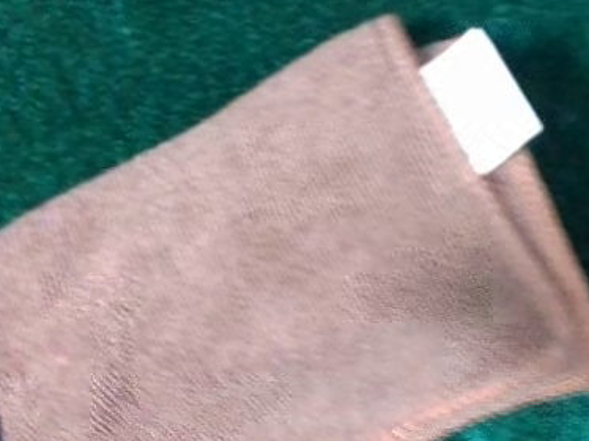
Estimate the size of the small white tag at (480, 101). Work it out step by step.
Actual size ≈ 2.7 cm
Opposite edges: (448, 48), (511, 153)
Size in the image = sqrt((511 - 448)^2 + (153 - 48)^2) = 122 px
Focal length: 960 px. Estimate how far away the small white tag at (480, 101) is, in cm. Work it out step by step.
Distance = focal length * actual size / size in the image = 960 * 2.7 / 122 = 21.2 cm
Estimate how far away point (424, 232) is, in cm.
21.0
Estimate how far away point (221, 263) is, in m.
0.214
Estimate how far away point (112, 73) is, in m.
0.242
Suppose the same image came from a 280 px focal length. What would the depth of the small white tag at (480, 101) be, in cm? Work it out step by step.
Distance = focal length * actual size / size in the image = 280 * 2.7 / 122 = 6.2 cm
